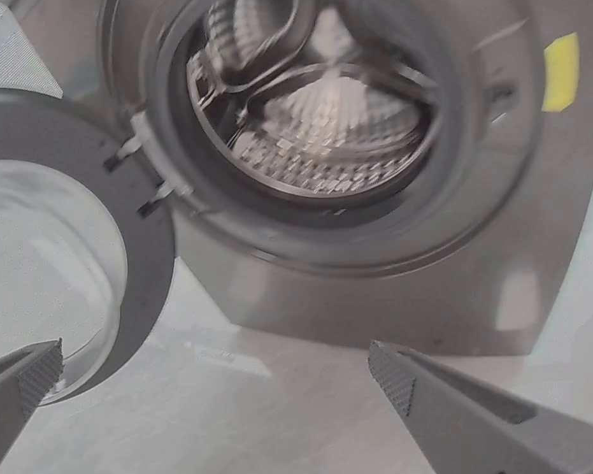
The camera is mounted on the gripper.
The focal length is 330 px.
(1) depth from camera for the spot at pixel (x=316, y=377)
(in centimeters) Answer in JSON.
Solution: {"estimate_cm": 62.5}
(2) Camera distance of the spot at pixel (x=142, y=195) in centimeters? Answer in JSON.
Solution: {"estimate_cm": 38.2}
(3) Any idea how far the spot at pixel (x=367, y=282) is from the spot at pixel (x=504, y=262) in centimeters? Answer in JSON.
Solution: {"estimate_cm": 17.1}
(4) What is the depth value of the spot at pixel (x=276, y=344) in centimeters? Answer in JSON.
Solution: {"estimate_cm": 69.9}
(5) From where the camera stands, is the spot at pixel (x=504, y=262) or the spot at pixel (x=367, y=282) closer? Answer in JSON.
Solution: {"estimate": "spot at pixel (x=504, y=262)"}
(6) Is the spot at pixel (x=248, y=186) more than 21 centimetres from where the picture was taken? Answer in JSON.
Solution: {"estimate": true}
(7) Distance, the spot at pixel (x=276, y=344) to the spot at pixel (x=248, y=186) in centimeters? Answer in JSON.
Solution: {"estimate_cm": 38.0}
